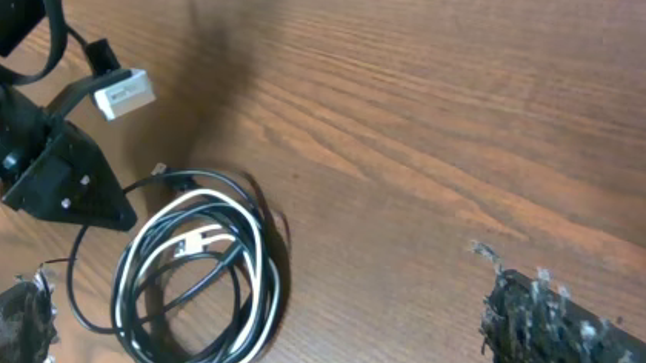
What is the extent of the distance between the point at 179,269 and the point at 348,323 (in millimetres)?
146

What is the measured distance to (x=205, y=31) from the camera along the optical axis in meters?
0.489

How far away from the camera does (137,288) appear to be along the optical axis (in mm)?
384

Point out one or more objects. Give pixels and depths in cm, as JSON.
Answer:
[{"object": "coil", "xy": [266, 296], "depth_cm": 35.0}]

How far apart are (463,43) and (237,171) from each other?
0.201m

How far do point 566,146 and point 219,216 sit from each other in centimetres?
23.9

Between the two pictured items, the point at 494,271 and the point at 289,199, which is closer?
the point at 494,271

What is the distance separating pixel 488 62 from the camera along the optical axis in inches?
14.65

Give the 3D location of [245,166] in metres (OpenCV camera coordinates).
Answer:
(-0.065, -0.012, 0.411)

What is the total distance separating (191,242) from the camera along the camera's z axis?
400mm

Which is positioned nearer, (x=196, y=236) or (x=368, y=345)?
(x=368, y=345)

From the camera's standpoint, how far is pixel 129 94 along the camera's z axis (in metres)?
0.348

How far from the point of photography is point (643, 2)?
1.149ft

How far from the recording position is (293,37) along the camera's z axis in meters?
0.444

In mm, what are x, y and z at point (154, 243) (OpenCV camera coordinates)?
(-135, 50, 388)

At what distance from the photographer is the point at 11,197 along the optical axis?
0.971 ft

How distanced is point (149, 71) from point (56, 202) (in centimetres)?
21.5
